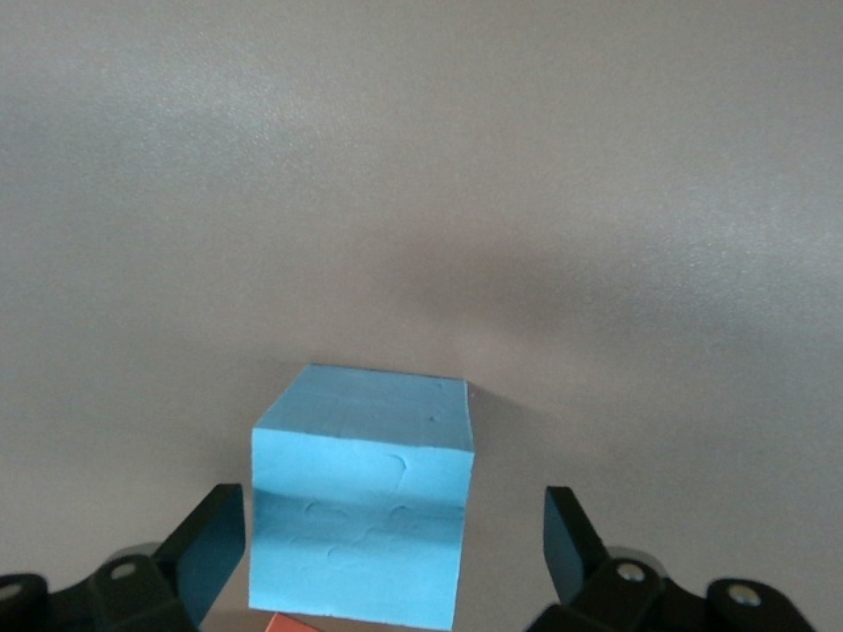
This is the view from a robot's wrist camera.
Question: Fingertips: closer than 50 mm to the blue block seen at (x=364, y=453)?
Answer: Yes

